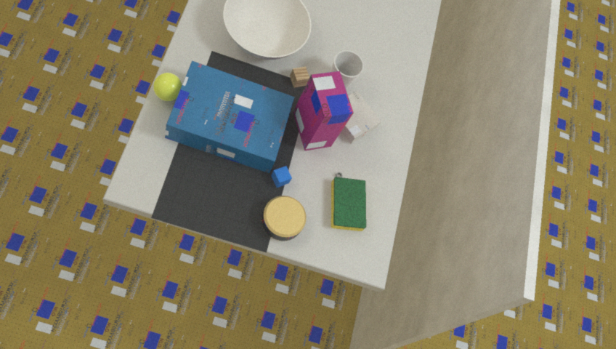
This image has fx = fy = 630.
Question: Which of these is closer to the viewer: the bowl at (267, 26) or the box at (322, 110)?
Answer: box

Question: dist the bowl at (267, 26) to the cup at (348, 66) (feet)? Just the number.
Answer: 0.7

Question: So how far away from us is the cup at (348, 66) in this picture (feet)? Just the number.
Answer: 4.5

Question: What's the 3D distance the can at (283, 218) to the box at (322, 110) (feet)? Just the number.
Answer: 0.7

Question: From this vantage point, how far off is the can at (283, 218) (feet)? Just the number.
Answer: 4.0

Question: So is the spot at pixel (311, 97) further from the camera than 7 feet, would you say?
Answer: no

